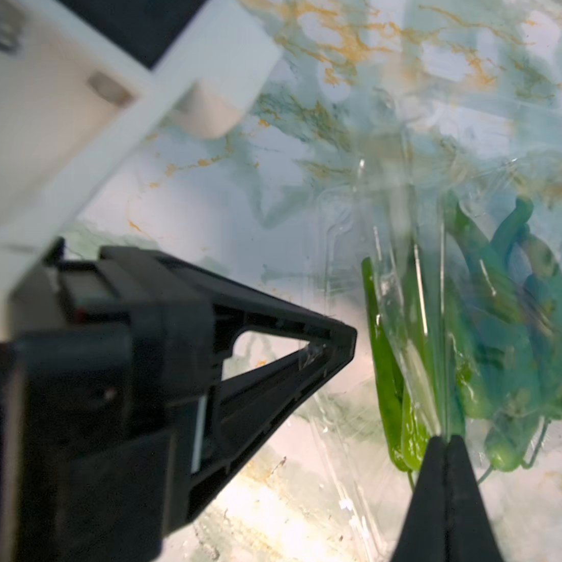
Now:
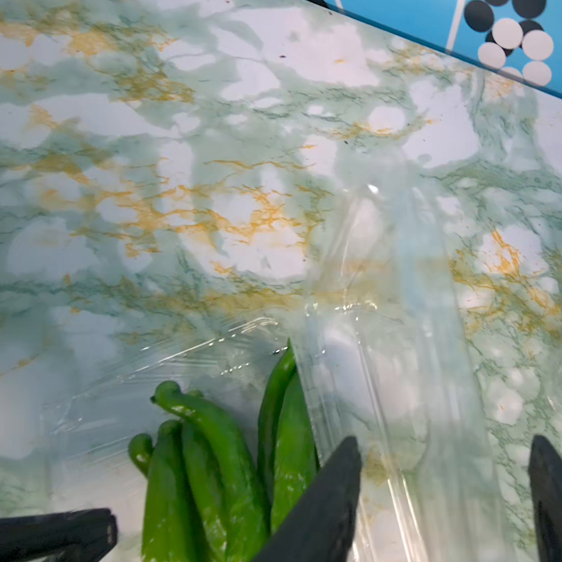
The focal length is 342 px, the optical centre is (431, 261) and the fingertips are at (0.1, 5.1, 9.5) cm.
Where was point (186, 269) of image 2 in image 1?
[386, 114]
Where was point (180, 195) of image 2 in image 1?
[389, 33]
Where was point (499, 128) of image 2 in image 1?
out of view
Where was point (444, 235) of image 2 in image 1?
out of view
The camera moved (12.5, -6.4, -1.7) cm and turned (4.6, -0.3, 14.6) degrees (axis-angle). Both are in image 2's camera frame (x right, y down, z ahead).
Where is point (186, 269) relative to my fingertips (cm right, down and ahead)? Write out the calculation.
In image 1: (386, 114)
Lens distortion: small
Corrected for the turn = (386, 114) rotated by (-4.6, 0.3, -14.6) degrees = (358, 161)
Parallax in x = 358 - 186 = 172 px
Pixels from centre = 358 - 431 = -73 px
Depth = (focal length * move right - pixels from centre * move ahead) / parallax = (342 * 12.5 - (-73) * (-1.7)) / 172 = (4275 - 124.1) / 172 = 4150.9 / 172 = 24.1 cm
Right of the camera ≈ -17.4 cm
Down from the camera ≈ 0.5 cm
Offset = (right, down, depth) - fingertips = (-17.4, 0.5, 24.1) - (0.1, 5.1, 9.5) = (-17.5, -4.6, 14.6) cm
Between the fingers? no
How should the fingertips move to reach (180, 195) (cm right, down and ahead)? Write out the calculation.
In image 1: (389, 33)
Lens distortion: small
Corrected for the turn = (389, 33) rotated by (-4.6, 0.3, -14.6) degrees = (343, 87)
Parallax in x = 343 - 180 = 163 px
Pixels from centre = 343 - 431 = -88 px
Depth = (focal length * move right - pixels from centre * move ahead) / parallax = (342 * 12.5 - (-88) * (-1.7)) / 163 = (4275 - 149.6) / 163 = 4125.4 / 163 = 25.3 cm
Right of the camera ≈ -18.7 cm
Down from the camera ≈ -4.6 cm
Offset = (right, down, depth) - fingertips = (-18.7, -4.6, 25.3) - (0.1, 5.1, 9.5) = (-18.8, -9.7, 15.8) cm
Between the fingers? no
